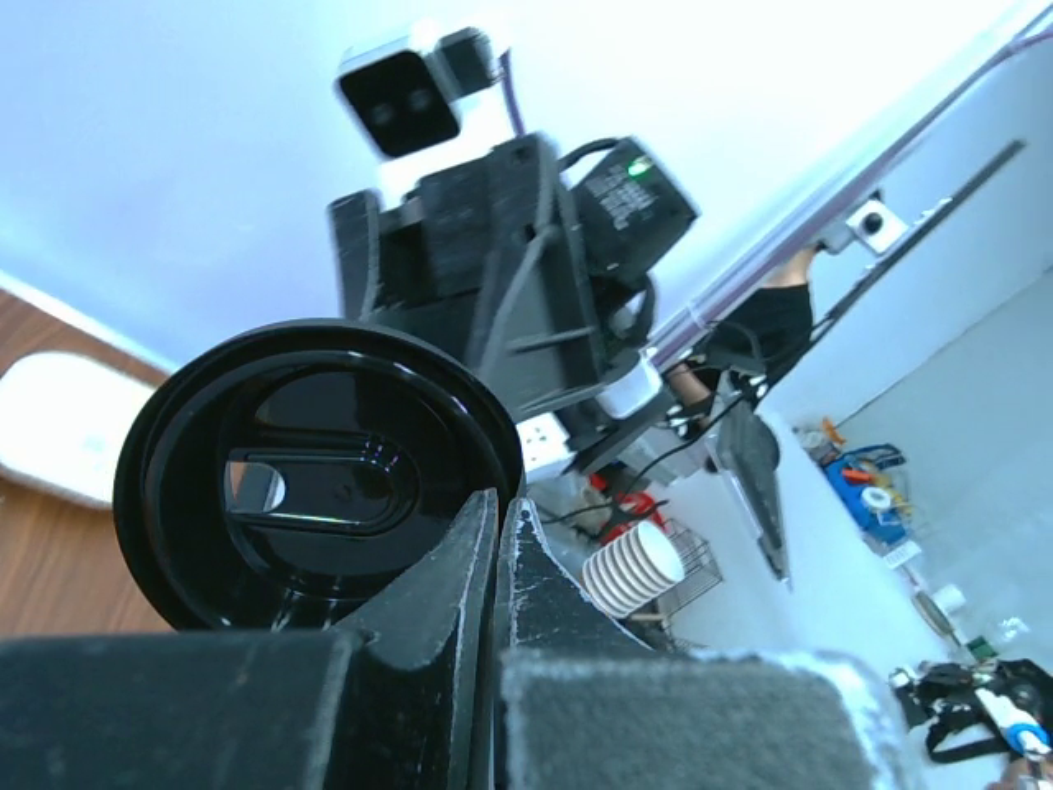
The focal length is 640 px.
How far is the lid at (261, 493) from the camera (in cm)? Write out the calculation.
Real size ≈ 8.6 cm
Edge pixels: (136, 579), (454, 362)
Size in pixels = √((454 − 136)² + (579 − 362)²) = 385 px
Distance = focal length × real size ÷ size in pixels = 640 × 8.6 ÷ 385 = 14.3 cm
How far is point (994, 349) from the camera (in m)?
1.84
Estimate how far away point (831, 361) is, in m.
1.90
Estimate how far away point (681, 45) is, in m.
0.58
